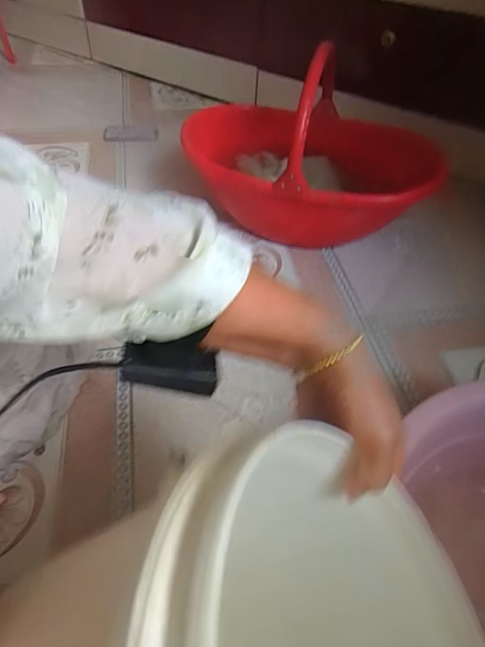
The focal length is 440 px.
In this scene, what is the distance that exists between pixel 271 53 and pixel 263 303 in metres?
1.26

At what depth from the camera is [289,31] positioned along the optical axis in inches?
47.78

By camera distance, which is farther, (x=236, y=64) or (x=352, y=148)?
(x=236, y=64)

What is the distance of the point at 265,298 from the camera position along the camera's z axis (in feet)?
0.92

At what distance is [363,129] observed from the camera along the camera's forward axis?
38.35 inches

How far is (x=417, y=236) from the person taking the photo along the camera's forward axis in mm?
923

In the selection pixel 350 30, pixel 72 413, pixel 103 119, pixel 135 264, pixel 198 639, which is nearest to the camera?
pixel 198 639

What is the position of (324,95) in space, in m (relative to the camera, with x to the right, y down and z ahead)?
(0.179, -0.499, 0.969)

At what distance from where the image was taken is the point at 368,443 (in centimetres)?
28.2

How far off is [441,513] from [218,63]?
4.372 ft

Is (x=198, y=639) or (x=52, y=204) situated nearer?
(x=198, y=639)

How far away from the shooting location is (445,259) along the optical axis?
90.0cm

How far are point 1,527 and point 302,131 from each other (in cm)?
71.5

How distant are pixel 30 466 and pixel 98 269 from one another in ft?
1.55

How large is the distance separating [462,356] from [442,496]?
282 millimetres

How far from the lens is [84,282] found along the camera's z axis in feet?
0.80

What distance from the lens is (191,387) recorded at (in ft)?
1.04

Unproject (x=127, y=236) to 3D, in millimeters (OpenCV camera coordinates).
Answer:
(-64, -48, 243)

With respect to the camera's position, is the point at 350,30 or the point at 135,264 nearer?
the point at 135,264

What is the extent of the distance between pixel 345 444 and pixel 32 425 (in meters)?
0.46

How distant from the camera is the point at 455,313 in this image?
84.4 cm

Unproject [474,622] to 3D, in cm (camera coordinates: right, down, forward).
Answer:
(15.0, 19.4, 28.9)

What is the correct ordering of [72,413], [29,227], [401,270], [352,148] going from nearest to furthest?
[29,227]
[72,413]
[401,270]
[352,148]
